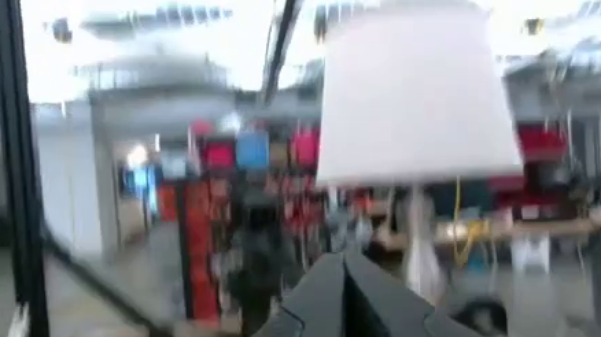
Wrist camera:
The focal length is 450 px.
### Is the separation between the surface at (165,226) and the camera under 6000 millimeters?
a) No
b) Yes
b

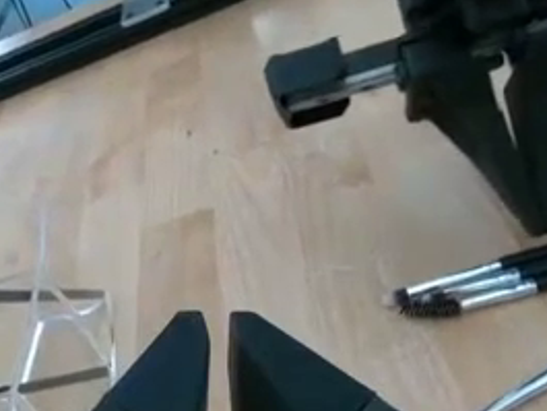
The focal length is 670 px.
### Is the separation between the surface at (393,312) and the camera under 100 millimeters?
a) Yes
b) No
b

